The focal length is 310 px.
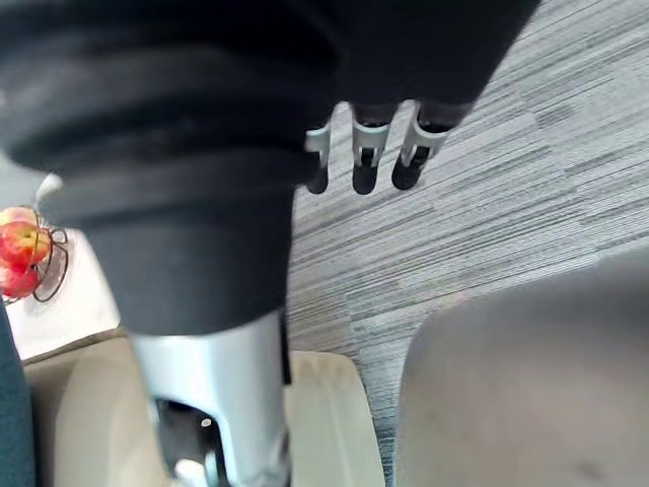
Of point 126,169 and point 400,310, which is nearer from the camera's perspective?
point 126,169

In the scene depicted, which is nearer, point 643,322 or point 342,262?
point 643,322

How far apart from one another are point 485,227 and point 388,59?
61.9cm

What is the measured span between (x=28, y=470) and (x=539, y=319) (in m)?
0.260

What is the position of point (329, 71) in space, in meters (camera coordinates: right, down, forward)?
(0.003, -0.038, 0.063)

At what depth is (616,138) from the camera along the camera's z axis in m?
0.545

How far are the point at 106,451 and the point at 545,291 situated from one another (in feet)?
0.894

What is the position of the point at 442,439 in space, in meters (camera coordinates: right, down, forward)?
(0.033, 0.048, 0.079)

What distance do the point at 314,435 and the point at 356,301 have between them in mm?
345

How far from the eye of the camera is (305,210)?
818 millimetres

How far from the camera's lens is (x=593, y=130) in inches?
22.28

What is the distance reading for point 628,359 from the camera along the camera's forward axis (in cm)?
6.9

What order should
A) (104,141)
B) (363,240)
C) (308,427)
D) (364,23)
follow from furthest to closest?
(363,240) → (308,427) → (364,23) → (104,141)

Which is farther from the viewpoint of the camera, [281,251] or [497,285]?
[497,285]

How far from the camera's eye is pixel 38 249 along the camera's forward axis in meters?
0.652

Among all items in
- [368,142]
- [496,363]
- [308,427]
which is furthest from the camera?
[308,427]

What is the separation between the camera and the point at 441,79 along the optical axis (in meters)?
0.081

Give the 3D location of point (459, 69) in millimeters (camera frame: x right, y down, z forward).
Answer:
(37, -48, 78)

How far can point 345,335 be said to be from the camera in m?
0.664

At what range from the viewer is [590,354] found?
0.237ft

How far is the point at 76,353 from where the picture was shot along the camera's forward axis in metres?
0.228

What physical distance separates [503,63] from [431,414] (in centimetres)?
86.6

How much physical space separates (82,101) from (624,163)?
76.8 centimetres
